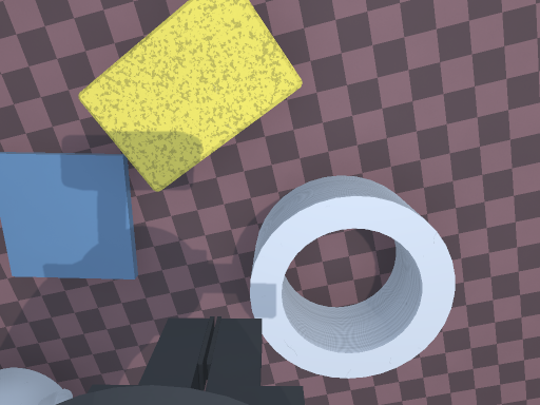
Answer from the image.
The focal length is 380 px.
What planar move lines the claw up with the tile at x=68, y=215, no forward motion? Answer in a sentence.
In its own frame, the gripper should go toward the tile at x=68, y=215 by 11.1 centimetres left and 0.1 centimetres up.
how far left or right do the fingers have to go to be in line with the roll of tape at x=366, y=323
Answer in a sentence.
The left/right displacement of the roll of tape relative to the tool tip is 7.9 centimetres right.
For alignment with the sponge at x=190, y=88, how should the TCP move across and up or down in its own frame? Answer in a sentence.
Centering the claw on the sponge at x=190, y=88 means moving it 2.3 centimetres left and 7.9 centimetres up.
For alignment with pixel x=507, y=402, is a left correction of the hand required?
No.
